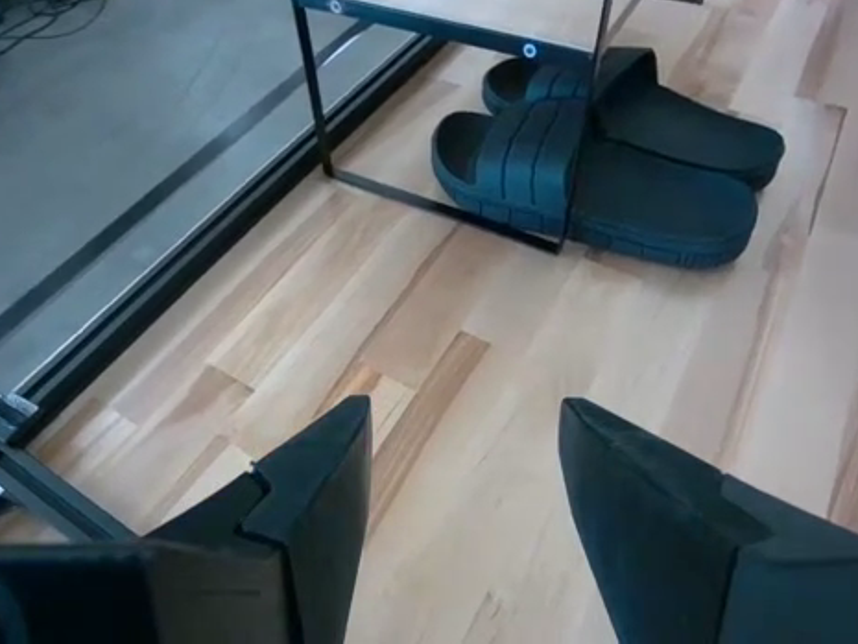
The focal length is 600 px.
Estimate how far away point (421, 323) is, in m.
0.395
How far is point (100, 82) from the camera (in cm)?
217.7
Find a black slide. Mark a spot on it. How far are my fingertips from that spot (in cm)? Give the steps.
Where the fingertips would meet: at (468, 422), depth: about 11.0 cm
Black slide: at (659, 211), depth: about 39.3 cm
Forward = object depth - fingertip depth = 39.3 - 11.0 = 28.3 cm
Right of the fingertips: about 15.3 cm
Down from the fingertips: about -8.9 cm
Distance = sqrt(forward^2 + right^2 + down^2) = sqrt(28.3^2 + 15.3^2 + (-8.9)^2) = 33.4 cm
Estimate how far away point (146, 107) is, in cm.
206.8
